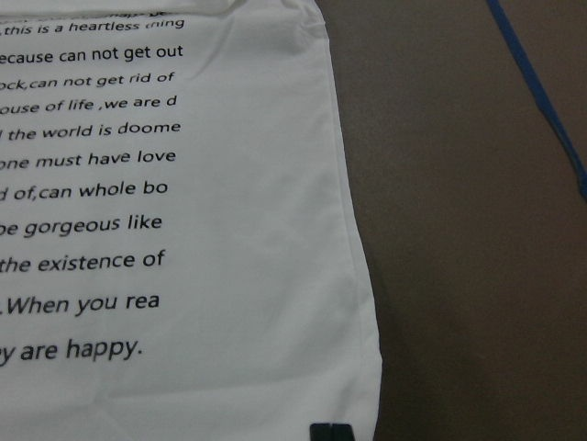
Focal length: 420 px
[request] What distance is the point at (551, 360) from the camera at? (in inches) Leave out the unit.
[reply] 8.0
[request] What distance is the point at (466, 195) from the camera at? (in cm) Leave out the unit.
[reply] 24.7
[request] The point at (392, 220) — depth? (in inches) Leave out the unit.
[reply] 9.4
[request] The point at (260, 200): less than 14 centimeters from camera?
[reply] nope
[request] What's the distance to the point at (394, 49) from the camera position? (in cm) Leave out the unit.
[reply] 30.6
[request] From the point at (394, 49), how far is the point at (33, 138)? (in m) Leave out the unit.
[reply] 0.250
